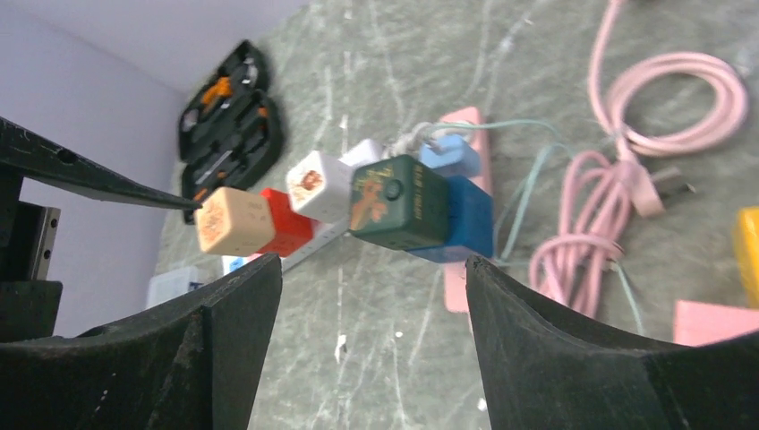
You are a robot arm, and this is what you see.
**Question:** In image coordinates, must the green cube near <399, 192> move up or down to reach the pink power strip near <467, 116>?
**Answer:** up

**Question:** Is the green cube near <399, 192> a place that the pink power strip reaches by moving closer to the camera or farther from the camera?
**Answer:** closer

**Question:** Is the green cube near <399, 192> narrow enough for the fingers, given they open to 0.2 m? Yes or no?
**Answer:** yes

